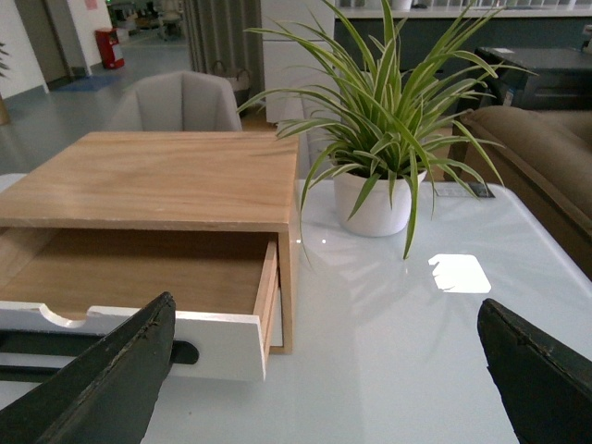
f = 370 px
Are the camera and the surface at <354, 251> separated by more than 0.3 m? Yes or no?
yes
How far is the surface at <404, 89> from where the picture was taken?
about 0.591 m
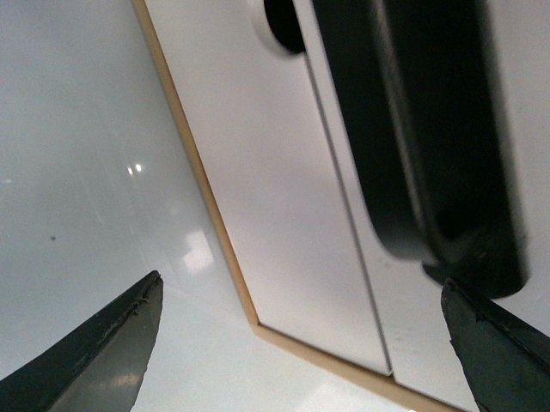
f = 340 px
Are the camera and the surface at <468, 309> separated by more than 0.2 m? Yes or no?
no
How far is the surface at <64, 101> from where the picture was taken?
about 0.179 m
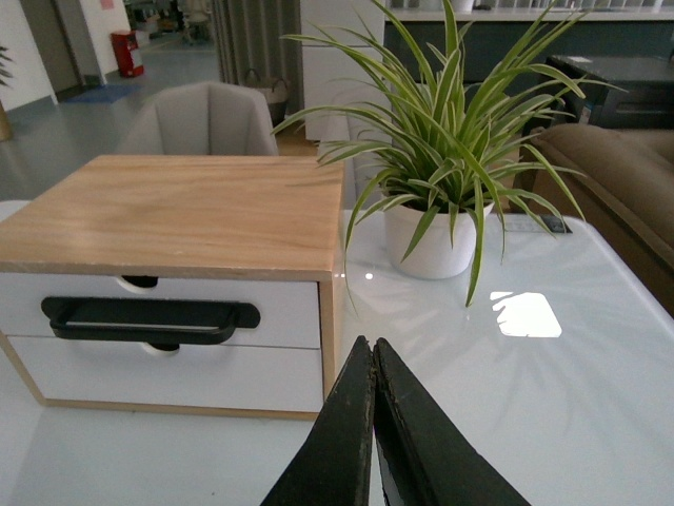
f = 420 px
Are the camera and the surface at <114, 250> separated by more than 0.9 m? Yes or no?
no
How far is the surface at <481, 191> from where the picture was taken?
about 0.627 m
